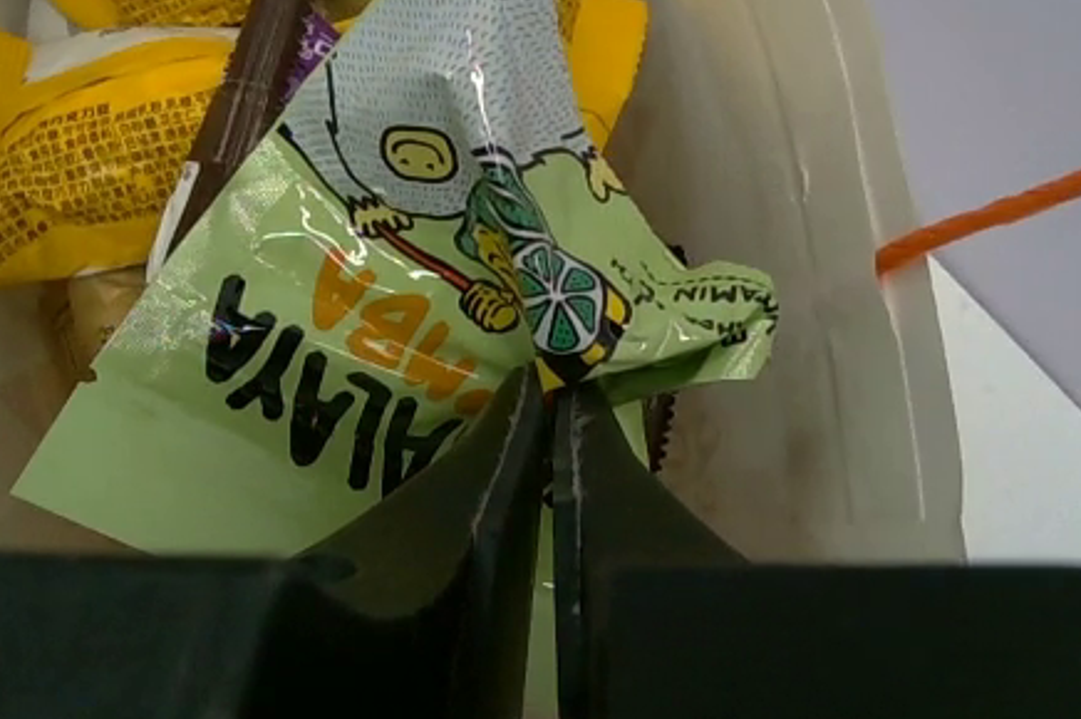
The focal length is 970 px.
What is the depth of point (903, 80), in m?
0.408
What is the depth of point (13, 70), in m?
0.172
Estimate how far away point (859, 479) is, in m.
0.153
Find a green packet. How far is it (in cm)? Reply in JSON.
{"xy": [430, 234], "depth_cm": 12.9}
